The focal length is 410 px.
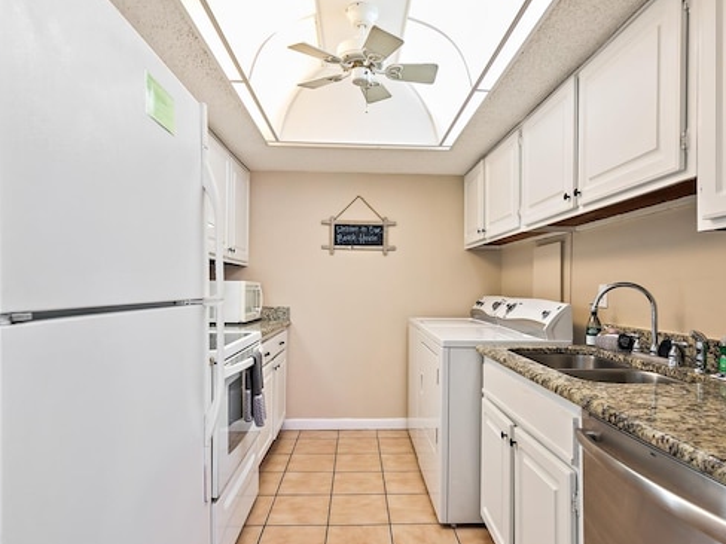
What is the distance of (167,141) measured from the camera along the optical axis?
1.00 m

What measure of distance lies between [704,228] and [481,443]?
55.3 inches

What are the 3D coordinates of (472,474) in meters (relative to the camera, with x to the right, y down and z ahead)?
(0.58, 1.07, 2.09)

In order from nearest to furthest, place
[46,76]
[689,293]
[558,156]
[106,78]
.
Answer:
[46,76]
[106,78]
[689,293]
[558,156]

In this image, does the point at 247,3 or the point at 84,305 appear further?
the point at 247,3

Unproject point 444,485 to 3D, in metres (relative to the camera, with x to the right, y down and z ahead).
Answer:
(0.43, 1.12, 2.09)

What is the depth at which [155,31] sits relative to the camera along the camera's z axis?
172cm

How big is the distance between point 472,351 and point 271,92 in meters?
1.98

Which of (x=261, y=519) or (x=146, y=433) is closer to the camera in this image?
(x=146, y=433)

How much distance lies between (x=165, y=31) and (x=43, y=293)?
1.51 metres

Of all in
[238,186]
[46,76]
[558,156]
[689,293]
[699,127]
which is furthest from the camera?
[238,186]

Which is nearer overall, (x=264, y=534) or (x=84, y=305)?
(x=84, y=305)

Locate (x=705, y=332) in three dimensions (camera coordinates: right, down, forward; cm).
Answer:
(128, 23, 147)

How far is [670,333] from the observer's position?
1.64m

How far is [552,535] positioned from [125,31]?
1.76 meters

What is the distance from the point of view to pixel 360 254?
3656mm

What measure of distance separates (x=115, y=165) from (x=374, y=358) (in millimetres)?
3033

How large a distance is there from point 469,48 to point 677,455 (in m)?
2.13

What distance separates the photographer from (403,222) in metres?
3.66

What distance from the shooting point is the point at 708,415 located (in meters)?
0.93

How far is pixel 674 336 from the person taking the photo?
160 centimetres

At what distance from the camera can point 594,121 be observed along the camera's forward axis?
64.8 inches

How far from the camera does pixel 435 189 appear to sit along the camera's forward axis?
3.67m
